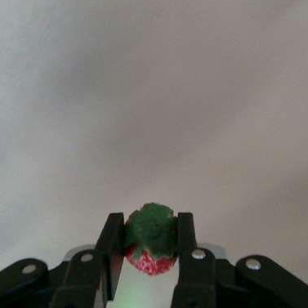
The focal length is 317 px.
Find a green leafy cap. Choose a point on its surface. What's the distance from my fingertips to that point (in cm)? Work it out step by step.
Where the fingertips would meet: pixel (150, 228), depth ≈ 16.4 cm
Green leafy cap: pixel (150, 239), depth ≈ 14.6 cm
Ahead = object depth − fingertip depth = 14.6 − 16.4 = -1.8 cm
Right of the fingertips ≈ 0.1 cm
Down from the fingertips ≈ -0.1 cm
Straight-line distance = √(ahead² + right² + down²) = √((-1.8)² + 0.1² + (-0.1)²) = 1.8 cm
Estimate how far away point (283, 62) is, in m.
0.328
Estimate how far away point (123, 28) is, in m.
0.307
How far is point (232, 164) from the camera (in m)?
0.412
